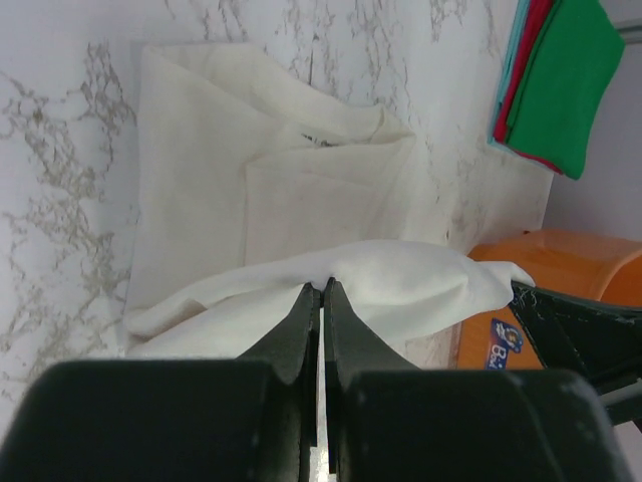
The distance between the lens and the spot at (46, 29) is 21 cm.
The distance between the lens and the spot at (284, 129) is 32 cm.
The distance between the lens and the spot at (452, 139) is 46 cm.
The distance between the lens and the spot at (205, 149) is 28 cm.
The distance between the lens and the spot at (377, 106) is 38 cm.
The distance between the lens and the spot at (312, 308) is 11 cm.
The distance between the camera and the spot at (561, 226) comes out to 71 cm.
